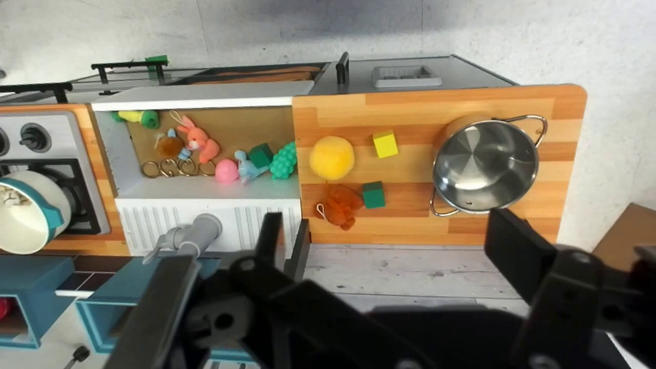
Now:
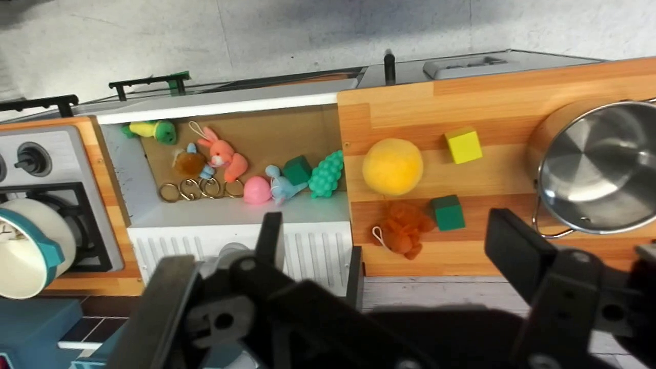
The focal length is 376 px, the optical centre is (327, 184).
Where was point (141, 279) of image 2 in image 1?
[125, 241]
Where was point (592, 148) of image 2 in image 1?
[479, 150]
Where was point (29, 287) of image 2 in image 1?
[30, 244]
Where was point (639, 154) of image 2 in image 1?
[509, 158]
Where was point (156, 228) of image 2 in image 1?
[139, 199]
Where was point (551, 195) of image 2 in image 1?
[445, 184]
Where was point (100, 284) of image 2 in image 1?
[90, 245]
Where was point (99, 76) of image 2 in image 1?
[79, 54]
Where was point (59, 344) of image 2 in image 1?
[56, 292]
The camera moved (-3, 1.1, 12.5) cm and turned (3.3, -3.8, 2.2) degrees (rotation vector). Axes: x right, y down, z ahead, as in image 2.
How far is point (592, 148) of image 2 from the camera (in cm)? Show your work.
Same point in image 1: (479, 150)
Lens distortion: small
Without the rotation = (479, 150) rotated by (-3.3, 3.8, -2.2) degrees = (507, 165)
Parallax in x = 507 - 592 = -85 px
Pixels from centre = 507 - 327 = 180 px
Depth = (focal length · move right - pixels from centre · move ahead) / parallax = (376 · (-3) - 180 · 12.5) / (-85) = (-1128 - 2250) / (-85) = -3378 / (-85) = 39.7 cm
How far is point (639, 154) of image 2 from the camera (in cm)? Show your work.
Same point in image 1: (509, 158)
Lens distortion: small
Without the rotation = (509, 158) rotated by (-3.3, 3.8, -2.2) degrees = (539, 171)
Parallax in x = 539 - 639 = -100 px
Pixels from centre = 539 - 327 = 212 px
Depth = (focal length · move right - pixels from centre · move ahead) / parallax = (376 · (-3) - 212 · 12.5) / (-100) = (-1128 - 2650) / (-100) = -3778 / (-100) = 37.8 cm
